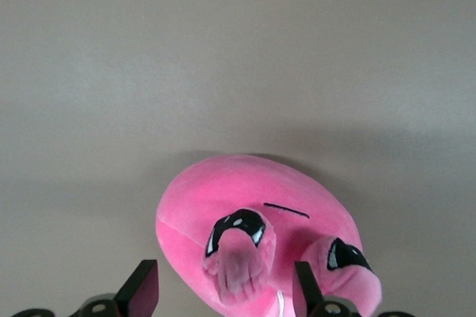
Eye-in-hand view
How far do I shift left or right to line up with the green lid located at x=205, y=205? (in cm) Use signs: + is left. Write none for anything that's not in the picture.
none

